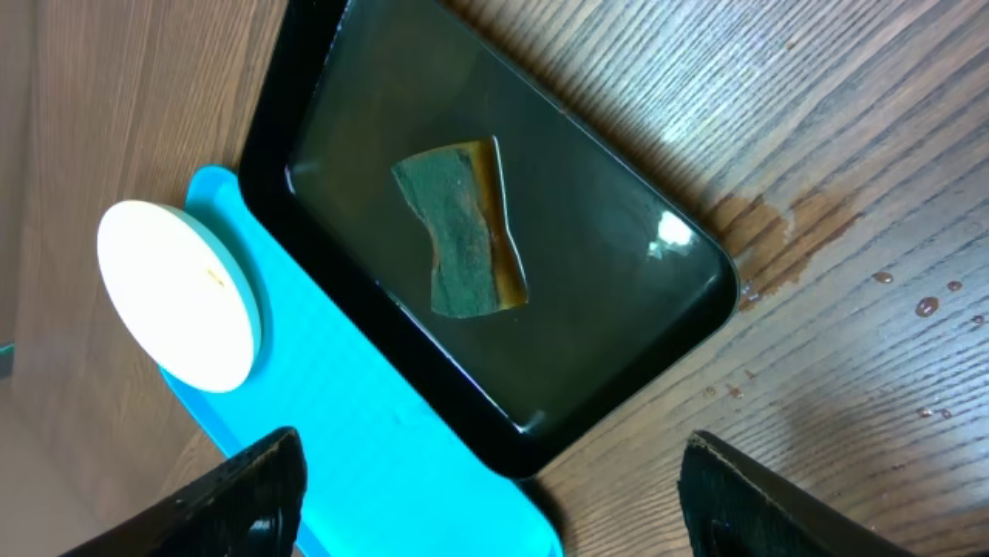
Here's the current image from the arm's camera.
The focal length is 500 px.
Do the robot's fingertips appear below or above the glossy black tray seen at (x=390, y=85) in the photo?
In the photo, the robot's fingertips are below the glossy black tray seen at (x=390, y=85).
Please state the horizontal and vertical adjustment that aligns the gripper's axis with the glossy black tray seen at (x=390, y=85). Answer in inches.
Shift 2.4 in left and 2.0 in up.
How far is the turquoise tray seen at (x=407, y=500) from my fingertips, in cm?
I estimate 35.4 cm.
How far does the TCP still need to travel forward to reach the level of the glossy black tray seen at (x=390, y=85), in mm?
241 mm or so.
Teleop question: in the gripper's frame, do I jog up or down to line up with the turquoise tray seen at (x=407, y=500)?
It's down in the gripper's frame.
